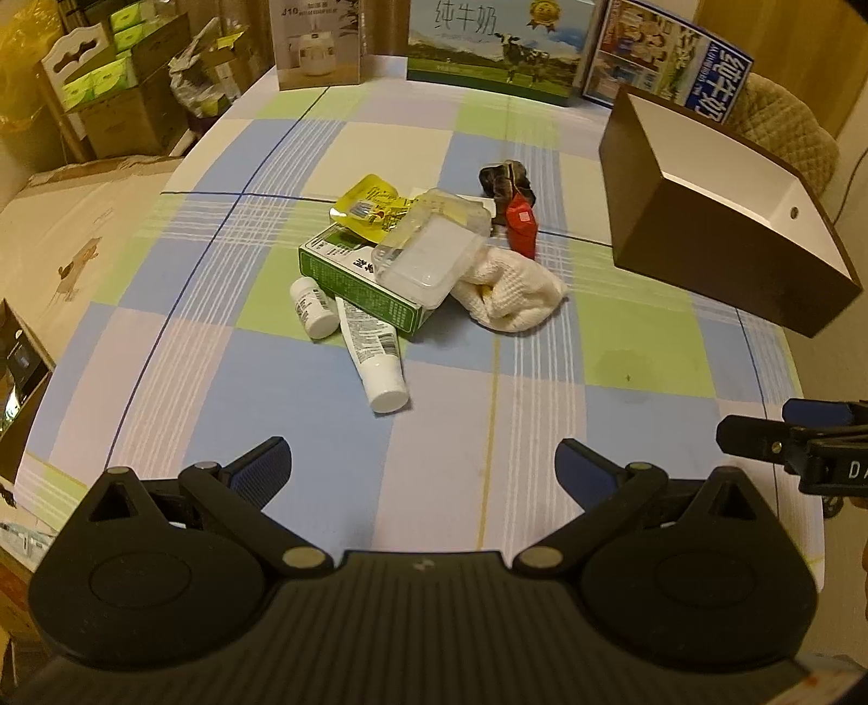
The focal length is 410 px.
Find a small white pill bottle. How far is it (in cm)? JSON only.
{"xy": [312, 307], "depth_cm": 30.2}
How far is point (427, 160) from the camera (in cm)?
45.4
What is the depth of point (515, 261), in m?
0.299
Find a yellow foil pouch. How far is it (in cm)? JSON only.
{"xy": [368, 206], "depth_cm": 32.9}
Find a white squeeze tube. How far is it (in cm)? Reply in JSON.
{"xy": [374, 352], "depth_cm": 28.9}
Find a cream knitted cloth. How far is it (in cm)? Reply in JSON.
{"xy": [509, 296], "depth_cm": 30.2}
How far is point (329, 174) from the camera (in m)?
0.430
